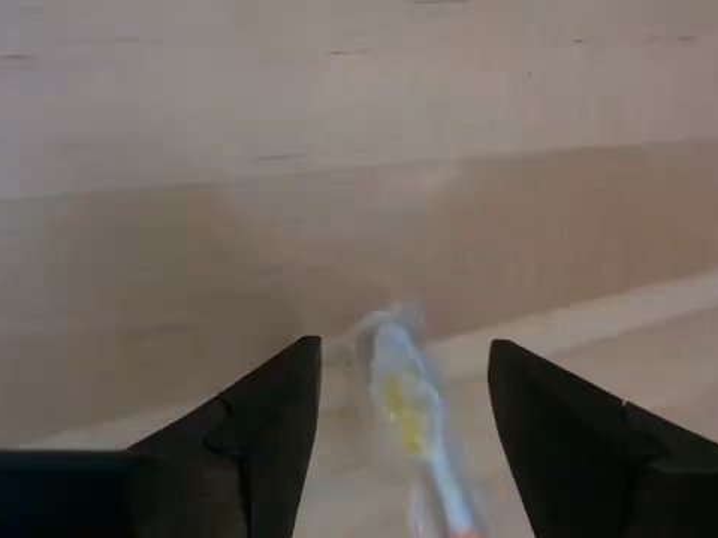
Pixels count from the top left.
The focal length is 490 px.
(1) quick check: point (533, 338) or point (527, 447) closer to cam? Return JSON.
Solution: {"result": "point (527, 447)"}
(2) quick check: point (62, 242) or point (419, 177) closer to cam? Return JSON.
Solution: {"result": "point (62, 242)"}
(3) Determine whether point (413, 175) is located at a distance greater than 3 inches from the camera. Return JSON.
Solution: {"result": true}
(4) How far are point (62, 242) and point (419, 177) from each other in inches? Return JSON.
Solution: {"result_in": 3.2}
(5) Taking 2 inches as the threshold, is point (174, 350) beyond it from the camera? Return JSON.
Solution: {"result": true}
